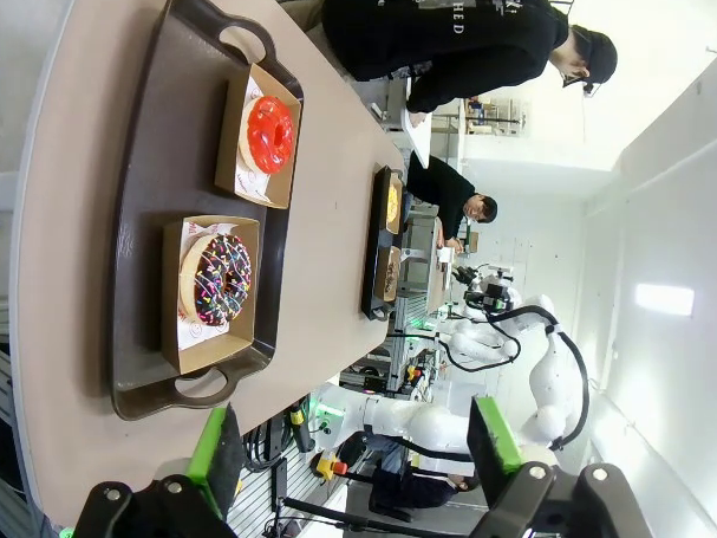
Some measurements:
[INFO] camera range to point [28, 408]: 0.24 metres
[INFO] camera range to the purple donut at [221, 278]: 0.40 metres
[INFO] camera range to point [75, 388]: 0.28 metres
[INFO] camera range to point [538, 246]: 4.65 metres
